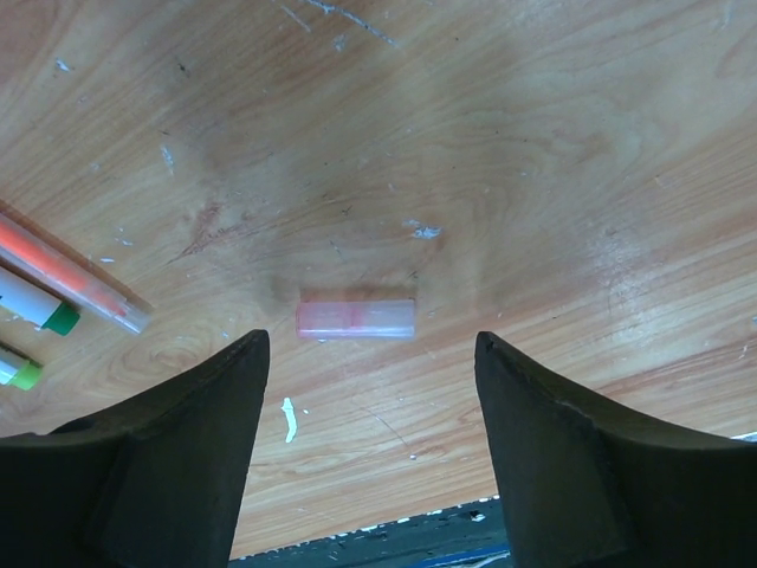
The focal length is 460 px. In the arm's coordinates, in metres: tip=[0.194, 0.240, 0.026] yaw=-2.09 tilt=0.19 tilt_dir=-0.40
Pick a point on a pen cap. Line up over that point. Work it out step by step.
Pen cap: pixel (382, 318)
Going straight down, the gripper lands at: (355, 335)
Gap right in the picture ≈ 0.009 m
Gap up in the picture ≈ 0.005 m
Picture right, in the arm's axes = (cos(yaw), sin(yaw)) = (cos(-2.09), sin(-2.09)) = (-0.496, -0.868)
Picture up, in the arm's axes = (-sin(yaw), cos(yaw)) = (0.868, -0.496)
Move = gap right * picture right + gap up * picture up = 0.009 * (-0.496, -0.868) + 0.005 * (0.868, -0.496) = (0.000, -0.010) m
Target = tip + move = (0.194, 0.240) + (0.000, -0.010) = (0.194, 0.230) m
Distance to move = sqrt(0.000^2 + (-0.010)^2) = 0.010 m
Already lined up (within 0.02 m)? 0.010 < 0.02, so yes
